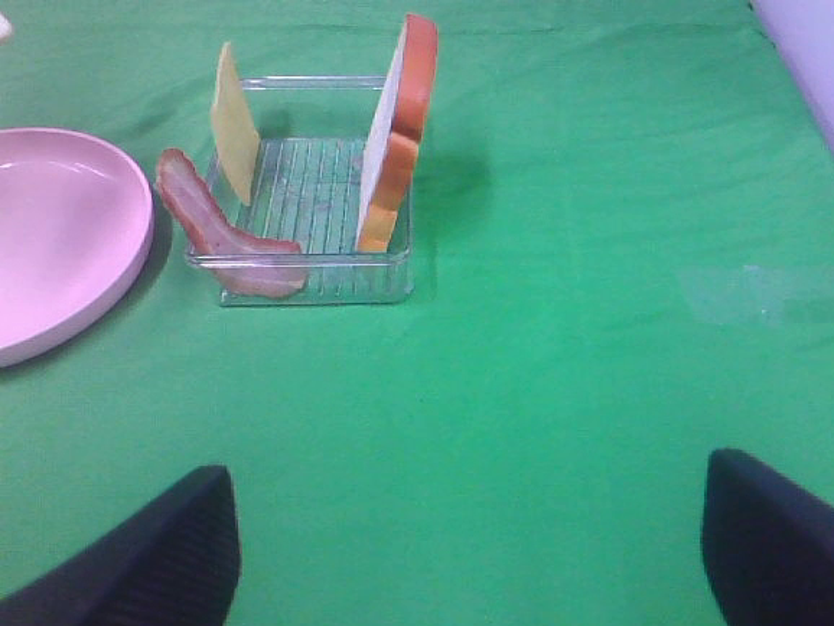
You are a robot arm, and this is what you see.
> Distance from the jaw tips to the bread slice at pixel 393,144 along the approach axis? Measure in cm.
32.6 cm ahead.
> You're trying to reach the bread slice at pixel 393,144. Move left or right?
I'm going with left.
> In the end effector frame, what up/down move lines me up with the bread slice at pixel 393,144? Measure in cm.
You need 1.8 cm up.
